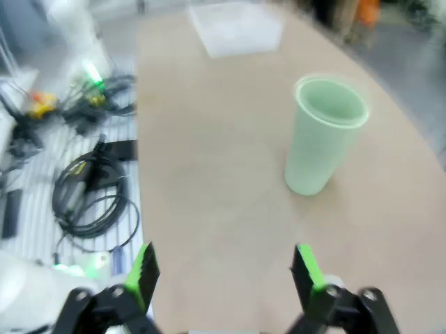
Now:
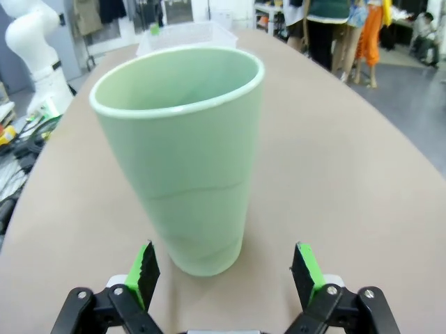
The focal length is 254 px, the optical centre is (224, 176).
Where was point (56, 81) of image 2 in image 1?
[98, 49]
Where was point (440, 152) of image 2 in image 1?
[430, 112]
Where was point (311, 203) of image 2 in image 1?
[354, 153]
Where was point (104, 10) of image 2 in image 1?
out of view
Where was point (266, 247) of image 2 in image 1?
[336, 177]
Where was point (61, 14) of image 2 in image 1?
out of view
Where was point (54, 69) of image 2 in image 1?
[97, 38]
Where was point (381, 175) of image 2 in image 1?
[390, 138]
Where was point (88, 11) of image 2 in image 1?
out of view
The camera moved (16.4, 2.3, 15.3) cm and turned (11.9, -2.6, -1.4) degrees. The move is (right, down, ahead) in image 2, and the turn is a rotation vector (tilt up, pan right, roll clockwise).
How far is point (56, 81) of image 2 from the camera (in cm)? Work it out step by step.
Match in image 1: (98, 49)
Lens distortion: too large to triangulate
Depth by eye ≈ 66.0 cm
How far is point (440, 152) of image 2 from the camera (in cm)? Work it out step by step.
Match in image 1: (430, 112)
Lens distortion: too large to triangulate
Depth by eye ≈ 157.4 cm
